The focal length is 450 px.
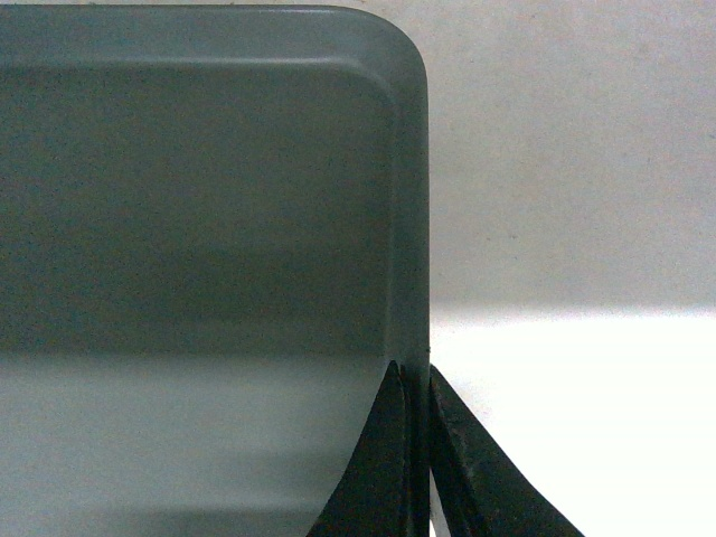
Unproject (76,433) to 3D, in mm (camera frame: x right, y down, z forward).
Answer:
(-67, 36, 102)

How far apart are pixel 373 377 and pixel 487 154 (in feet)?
0.501

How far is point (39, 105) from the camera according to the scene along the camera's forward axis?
14.3 cm

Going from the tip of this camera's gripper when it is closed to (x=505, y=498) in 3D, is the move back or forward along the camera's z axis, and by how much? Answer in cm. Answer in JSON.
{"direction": "back", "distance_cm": 3.7}

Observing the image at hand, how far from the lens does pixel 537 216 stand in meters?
0.205

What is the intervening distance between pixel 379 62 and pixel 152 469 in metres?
0.130

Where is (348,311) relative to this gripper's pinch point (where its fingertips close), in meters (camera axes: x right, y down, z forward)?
(-0.013, -0.014, 0.014)

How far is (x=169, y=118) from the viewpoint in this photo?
145 mm

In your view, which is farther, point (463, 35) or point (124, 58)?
point (463, 35)

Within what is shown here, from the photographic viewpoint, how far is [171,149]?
0.140 meters

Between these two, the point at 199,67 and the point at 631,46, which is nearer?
the point at 199,67

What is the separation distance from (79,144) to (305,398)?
108mm

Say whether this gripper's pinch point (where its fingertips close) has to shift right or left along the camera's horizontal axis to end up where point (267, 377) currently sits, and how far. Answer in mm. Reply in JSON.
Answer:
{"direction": "left", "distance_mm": 33}

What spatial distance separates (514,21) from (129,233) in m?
0.244

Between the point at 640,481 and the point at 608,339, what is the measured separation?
5.3 cm

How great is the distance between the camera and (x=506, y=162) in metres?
0.218

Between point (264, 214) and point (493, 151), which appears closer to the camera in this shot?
point (264, 214)

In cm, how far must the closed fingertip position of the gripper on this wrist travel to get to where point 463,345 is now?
8.5

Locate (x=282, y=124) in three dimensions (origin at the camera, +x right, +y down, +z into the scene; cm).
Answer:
(-2.7, -4.9, 14.5)

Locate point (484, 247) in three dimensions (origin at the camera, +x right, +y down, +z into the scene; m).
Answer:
(0.053, -0.013, 0.199)

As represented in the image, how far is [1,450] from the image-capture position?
0.102 metres

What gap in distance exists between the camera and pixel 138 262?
0.401 feet

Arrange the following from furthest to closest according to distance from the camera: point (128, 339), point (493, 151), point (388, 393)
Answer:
point (493, 151) → point (128, 339) → point (388, 393)

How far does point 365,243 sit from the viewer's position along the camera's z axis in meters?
0.124

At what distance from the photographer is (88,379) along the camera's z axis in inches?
4.24

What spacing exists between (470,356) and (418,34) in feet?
0.626

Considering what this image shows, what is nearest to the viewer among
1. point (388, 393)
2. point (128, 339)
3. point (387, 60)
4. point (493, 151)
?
point (388, 393)
